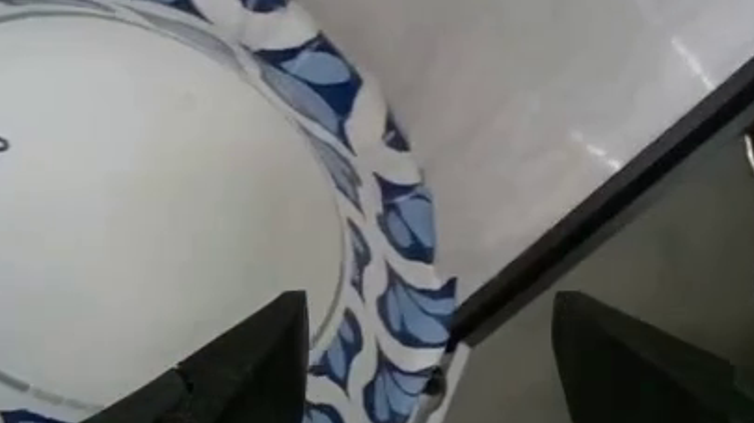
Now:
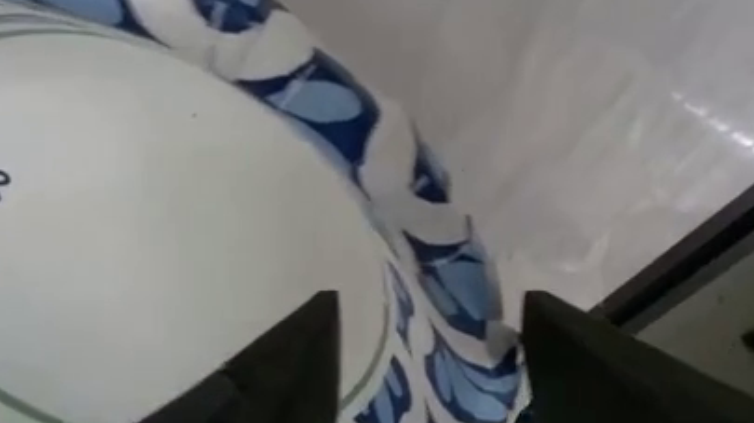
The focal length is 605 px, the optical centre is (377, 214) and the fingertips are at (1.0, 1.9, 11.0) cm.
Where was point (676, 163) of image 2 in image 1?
[542, 167]
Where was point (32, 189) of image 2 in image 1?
[28, 158]
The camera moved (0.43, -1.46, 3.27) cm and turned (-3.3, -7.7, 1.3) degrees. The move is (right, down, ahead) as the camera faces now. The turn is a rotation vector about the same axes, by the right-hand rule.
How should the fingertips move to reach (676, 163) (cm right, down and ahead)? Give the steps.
Match in image 1: (542, 167)
Lens distortion: small
With the camera's turn undone = (542, 167) rotated by (3.3, 7.7, -1.3) degrees = (633, 124)
Shift in x = 633 - 676 = -43 px
Pixels from centre = 633 - 377 = 256 px
Depth = (focal length · move right - pixels from centre · move ahead) / shift = (605 · 0.43 - 256 · 3.27) / (-43) = (260.15 - 837.12) / (-43) = -576.97 / (-43) = 13.4 cm
Right of the camera = (x - centre x) · depth / focal length = (676 - 377) · 13.4 / 605 = 6.6 cm
Down from the camera = (y - centre y) · depth / focal length = (163 - 214) · 13.4 / 605 = -1.1 cm
From the fingertips = (right, down, depth) - fingertips = (6.6, -1.1, 13.4) - (1.0, 1.9, 11.0) = (5.6, -3.0, 2.4) cm
If I closed now, would that point be between the fingertips? no
